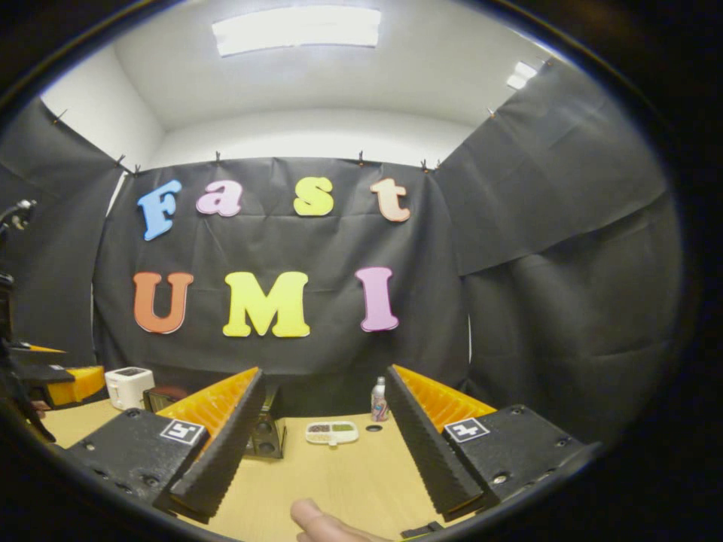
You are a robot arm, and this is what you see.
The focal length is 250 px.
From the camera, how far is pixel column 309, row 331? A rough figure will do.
Roughly 35 in.

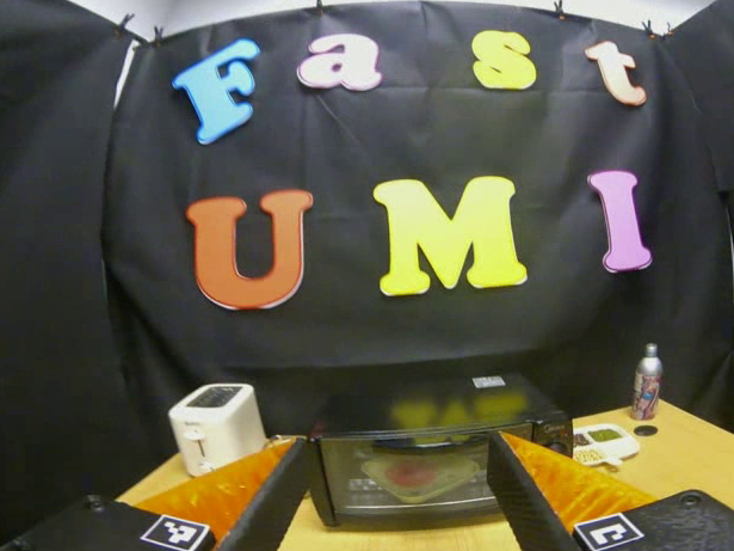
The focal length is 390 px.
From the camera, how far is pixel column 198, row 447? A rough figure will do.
Roughly 20 in.

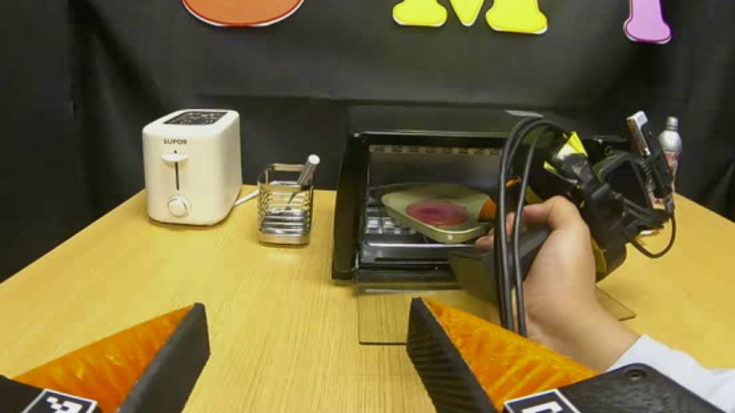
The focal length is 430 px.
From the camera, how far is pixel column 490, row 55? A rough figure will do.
Roughly 30 in.

